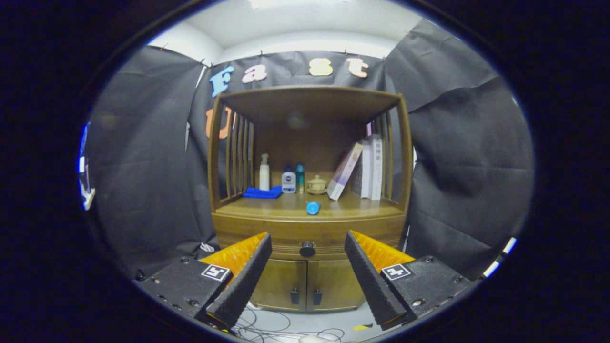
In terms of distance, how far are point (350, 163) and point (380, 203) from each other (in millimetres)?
189

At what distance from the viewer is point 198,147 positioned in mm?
944

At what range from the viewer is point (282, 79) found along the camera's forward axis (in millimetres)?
956

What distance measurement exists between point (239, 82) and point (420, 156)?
1538mm

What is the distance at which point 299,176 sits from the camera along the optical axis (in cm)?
67.9

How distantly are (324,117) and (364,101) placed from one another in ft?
0.714

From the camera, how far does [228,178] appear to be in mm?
456

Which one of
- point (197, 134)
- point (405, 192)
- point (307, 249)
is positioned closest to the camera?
point (307, 249)

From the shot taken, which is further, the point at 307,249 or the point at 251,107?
the point at 251,107

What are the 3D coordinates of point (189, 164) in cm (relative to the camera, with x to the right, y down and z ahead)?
(-94.8, -8.3, 94.1)

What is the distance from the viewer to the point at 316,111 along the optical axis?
53.2cm

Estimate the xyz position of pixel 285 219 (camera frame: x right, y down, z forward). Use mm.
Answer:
(-58, 129, 357)

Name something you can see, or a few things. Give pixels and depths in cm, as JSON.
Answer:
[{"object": "wooden cabinet", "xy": [307, 228], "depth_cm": 35.4}, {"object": "lidded cup", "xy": [316, 185], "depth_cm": 62.4}, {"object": "spray bottle", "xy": [264, 172], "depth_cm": 65.3}, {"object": "drawer", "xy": [286, 237], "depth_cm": 35.5}, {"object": "countertop", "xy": [286, 207], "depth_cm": 44.9}, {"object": "folded blue cloth", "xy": [262, 193], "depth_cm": 56.2}]

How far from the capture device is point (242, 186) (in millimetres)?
575

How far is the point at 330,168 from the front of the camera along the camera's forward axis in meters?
0.699

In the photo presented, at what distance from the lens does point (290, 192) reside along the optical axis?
26.15 inches

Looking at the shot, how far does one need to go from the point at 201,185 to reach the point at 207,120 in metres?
0.582

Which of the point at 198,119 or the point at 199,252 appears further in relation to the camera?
the point at 198,119
